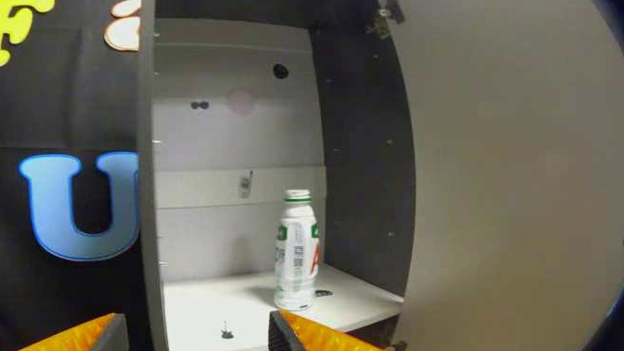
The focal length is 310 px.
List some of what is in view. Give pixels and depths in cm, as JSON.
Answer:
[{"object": "grey cabinet", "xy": [150, 207], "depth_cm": 24.6}, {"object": "white shelf", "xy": [207, 310], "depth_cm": 40.3}, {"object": "white bottle", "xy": [295, 251], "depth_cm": 41.6}]

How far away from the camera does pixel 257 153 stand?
1.990ft

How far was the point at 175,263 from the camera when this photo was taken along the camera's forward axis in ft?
1.708

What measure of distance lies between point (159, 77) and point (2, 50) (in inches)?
18.44

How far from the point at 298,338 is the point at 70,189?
64.6 cm

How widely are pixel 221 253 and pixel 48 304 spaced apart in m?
0.465

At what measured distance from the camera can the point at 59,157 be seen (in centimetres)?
48.7

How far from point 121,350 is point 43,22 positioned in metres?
0.873

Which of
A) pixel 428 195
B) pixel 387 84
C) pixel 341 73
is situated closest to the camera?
pixel 428 195

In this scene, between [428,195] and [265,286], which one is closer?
[428,195]

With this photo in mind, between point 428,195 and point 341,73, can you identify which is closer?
point 428,195

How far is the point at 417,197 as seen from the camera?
1.320 ft

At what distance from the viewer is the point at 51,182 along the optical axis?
0.473m

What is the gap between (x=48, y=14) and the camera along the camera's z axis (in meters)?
0.454

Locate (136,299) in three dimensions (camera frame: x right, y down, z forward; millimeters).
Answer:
(-393, 351, 576)

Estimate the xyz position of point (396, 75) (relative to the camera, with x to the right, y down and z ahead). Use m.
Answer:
(0.146, -0.174, 0.450)

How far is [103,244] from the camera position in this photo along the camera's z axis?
540mm

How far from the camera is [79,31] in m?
0.517
